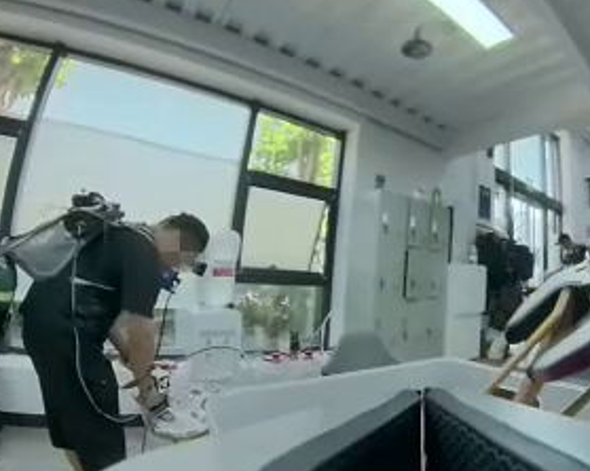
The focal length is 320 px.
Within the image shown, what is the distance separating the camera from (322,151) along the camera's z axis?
3.471m

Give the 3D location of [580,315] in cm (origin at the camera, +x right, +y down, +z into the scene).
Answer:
(26.1, 8.4, 21.6)

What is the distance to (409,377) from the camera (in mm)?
406

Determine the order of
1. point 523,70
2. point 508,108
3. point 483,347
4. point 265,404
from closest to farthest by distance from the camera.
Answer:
point 265,404
point 523,70
point 508,108
point 483,347

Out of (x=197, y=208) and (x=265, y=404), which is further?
(x=197, y=208)

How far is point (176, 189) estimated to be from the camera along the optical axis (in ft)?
9.492

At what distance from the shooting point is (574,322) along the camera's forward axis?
0.719 ft

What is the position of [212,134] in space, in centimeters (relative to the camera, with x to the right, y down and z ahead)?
(-77.8, -90.2, 301.0)

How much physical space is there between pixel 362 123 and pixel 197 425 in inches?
117.74

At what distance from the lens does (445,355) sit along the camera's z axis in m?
2.997

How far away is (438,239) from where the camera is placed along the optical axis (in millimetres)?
3001

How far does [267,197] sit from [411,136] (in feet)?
5.877

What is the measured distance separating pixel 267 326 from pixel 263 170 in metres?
1.523

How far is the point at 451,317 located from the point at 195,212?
266.1 cm

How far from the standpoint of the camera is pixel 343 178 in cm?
342.1

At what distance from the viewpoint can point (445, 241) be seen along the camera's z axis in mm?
3027

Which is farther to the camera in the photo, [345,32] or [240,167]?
[240,167]

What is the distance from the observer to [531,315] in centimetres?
25.3

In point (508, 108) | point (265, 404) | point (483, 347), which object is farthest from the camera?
point (483, 347)

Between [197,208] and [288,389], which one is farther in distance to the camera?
[197,208]

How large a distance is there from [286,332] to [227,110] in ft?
7.321

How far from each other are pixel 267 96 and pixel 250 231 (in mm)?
1271

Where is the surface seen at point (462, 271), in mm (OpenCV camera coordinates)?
(1705, 399, 3010)
